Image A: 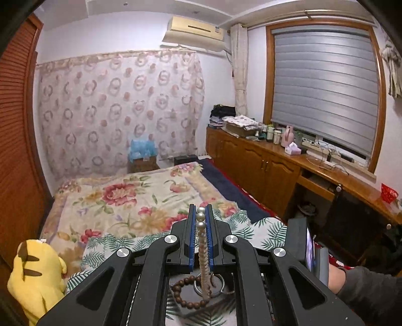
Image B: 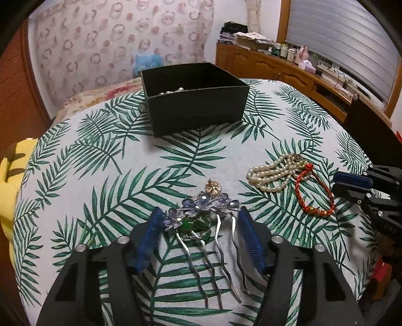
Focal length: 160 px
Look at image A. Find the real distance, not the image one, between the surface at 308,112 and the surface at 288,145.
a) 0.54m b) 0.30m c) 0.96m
a
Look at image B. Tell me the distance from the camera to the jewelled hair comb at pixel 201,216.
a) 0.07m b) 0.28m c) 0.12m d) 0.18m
c
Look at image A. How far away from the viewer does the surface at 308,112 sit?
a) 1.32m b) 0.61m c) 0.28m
a
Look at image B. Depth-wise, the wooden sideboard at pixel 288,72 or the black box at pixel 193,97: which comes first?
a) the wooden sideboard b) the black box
b
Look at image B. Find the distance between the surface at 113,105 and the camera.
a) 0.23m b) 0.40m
a
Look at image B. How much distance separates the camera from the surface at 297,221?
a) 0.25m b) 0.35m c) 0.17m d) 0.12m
d
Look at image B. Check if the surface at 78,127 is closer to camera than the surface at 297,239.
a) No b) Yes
a
